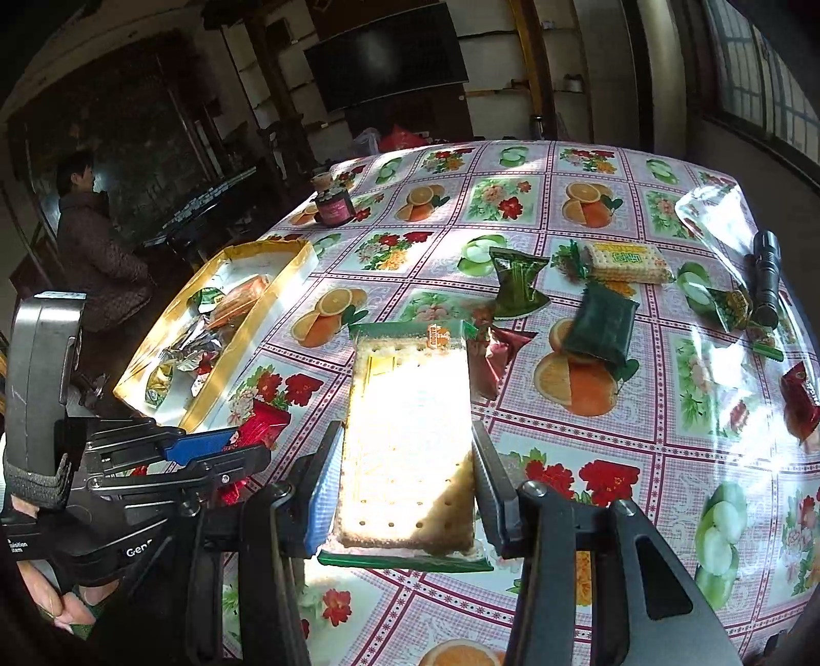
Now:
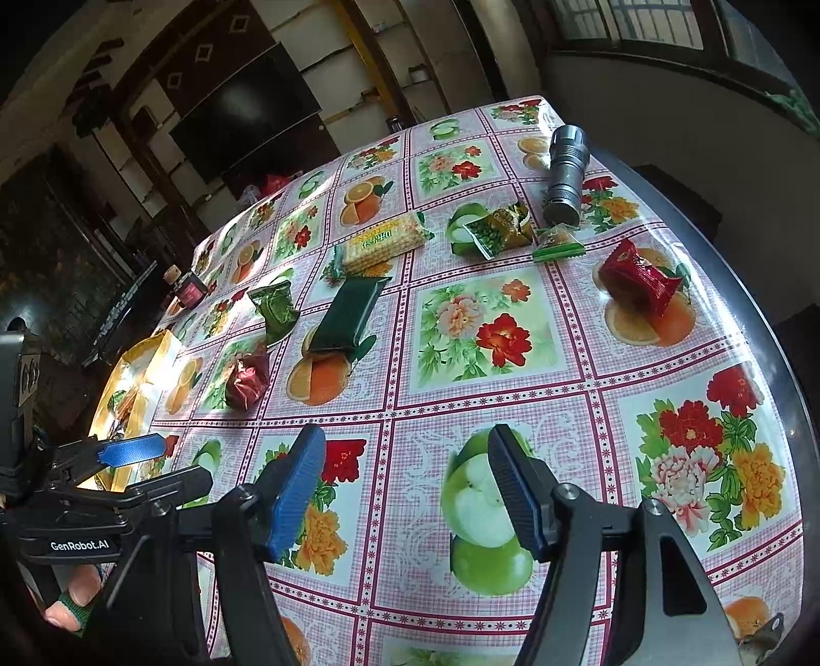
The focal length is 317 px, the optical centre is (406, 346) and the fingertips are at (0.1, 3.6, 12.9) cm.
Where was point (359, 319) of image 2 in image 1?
[625, 337]
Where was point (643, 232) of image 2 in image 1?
[804, 358]
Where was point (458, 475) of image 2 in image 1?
[708, 516]
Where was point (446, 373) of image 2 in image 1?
[702, 424]
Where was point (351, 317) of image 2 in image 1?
[616, 331]
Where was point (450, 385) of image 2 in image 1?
[706, 436]
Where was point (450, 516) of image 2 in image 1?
[699, 549]
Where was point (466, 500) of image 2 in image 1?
[709, 537]
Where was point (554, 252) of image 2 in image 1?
[765, 350]
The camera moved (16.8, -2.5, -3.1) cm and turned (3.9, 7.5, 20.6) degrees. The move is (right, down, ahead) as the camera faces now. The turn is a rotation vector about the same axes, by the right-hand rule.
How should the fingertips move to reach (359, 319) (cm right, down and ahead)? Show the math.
Same point in image 1: (625, 337)
Lens distortion: too large to triangulate
Depth by eye ≈ 25.0 cm
Right of the camera = (x − centre x) × depth ÷ focal length = (359 − 406) × 25.0 ÷ 317 = -3.7 cm
Down from the camera = (y − centre y) × depth ÷ focal length = (319 − 346) × 25.0 ÷ 317 = -2.1 cm
From the fingertips = (right, down, depth) − fingertips = (-3.7, -2.1, 25.0) − (0.1, 3.6, 12.9) = (-3.8, -5.7, 12.1) cm
Would closing now pinch that exact spot? no
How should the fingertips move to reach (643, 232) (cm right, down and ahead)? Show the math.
Same point in image 1: (804, 358)
Lens distortion: too large to triangulate
Depth by eye ≈ 18.8 cm
Right of the camera ≈ 19.0 cm
Down from the camera ≈ -9.1 cm
From the fingertips = (right, down, depth) − fingertips = (19.0, -9.1, 18.8) − (0.1, 3.6, 12.9) = (18.9, -12.7, 5.9) cm
Would closing now pinch that exact spot? no
